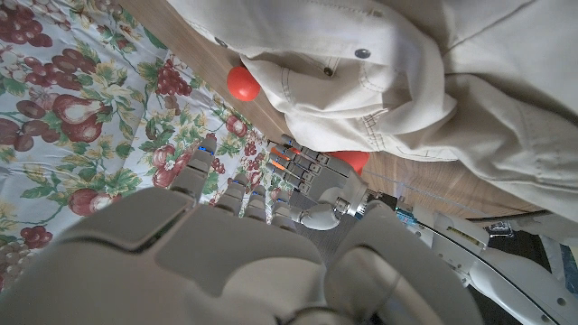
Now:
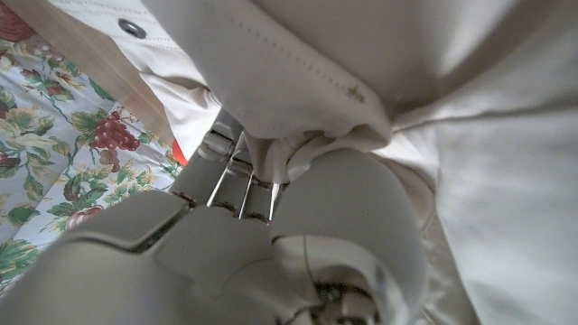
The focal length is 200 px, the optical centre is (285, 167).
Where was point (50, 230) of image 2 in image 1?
[143, 163]
